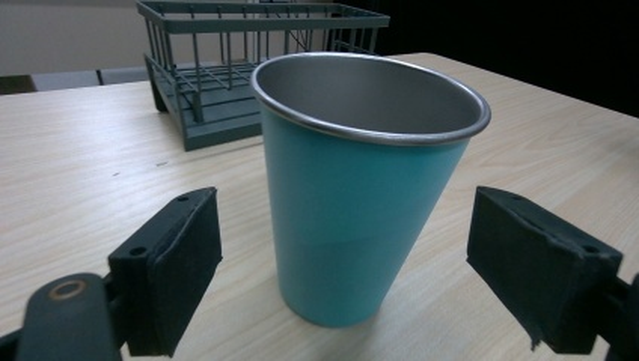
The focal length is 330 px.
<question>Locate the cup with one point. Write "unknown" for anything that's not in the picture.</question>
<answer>(x=354, y=187)</answer>
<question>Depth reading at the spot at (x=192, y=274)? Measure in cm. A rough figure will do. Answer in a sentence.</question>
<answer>The camera sees the spot at (x=192, y=274) at a depth of 8 centimeters.</answer>
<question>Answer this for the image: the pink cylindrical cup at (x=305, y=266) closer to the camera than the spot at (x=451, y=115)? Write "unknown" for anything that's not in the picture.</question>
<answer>unknown</answer>
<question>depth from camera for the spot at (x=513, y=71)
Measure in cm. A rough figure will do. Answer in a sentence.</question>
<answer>Along the camera's viewing axis, the spot at (x=513, y=71) is 111 centimeters out.</answer>
